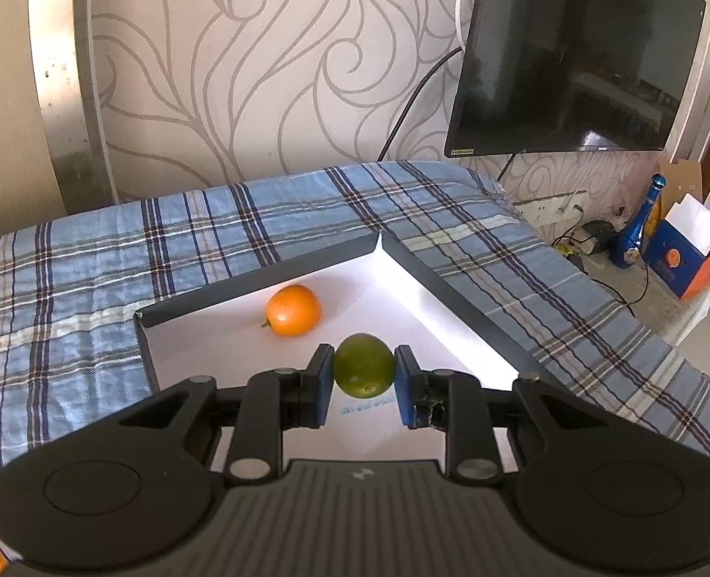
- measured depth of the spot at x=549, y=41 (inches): 17
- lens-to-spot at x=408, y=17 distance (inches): 17
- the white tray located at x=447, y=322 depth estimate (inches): 9
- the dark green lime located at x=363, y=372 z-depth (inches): 6
